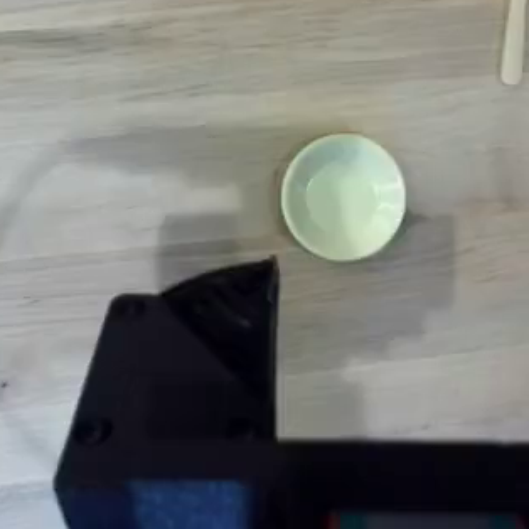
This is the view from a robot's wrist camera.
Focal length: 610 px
**Question:** How wide is the pale yellow-green dish, for grasping purposes? Give it in centimetres.
**Answer:** Probably around 7.9 centimeters.

**Question:** The pale yellow-green dish — depth? Give it in centimetres.
**Answer:** Its depth is about 39.3 centimeters.

